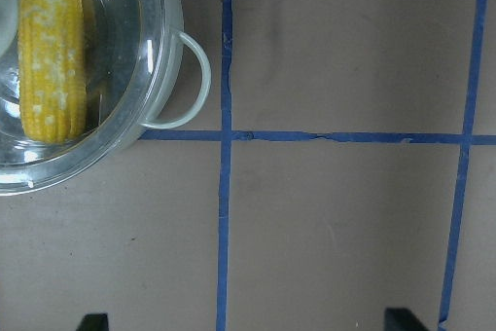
1. right of the claw: the corn near [53, 59]?
No.
2. On the wrist camera, does the arm need to shift up or down to be pointed dead at the corn near [53, 59]?
Up.
3. Would the hand remain short of the corn near [53, 59] following a 0.083 meters forward move along its axis?
Yes.
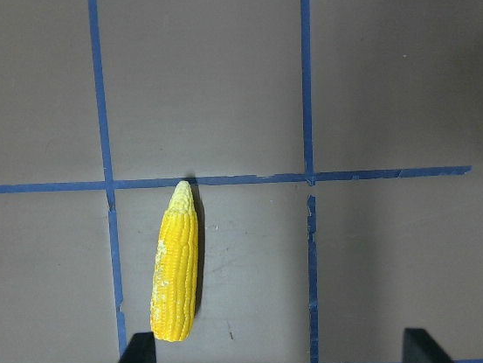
4. right of the claw: the corn near [175, 267]?
No.
5. Would the hand remain short of the corn near [175, 267] following a 0.55 meters forward move along its axis?
No.
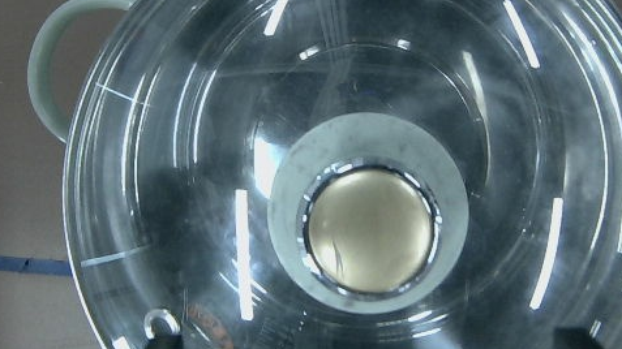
6. Would the hand remain short of the knob following a 0.063 meters forward move along its axis?
No.
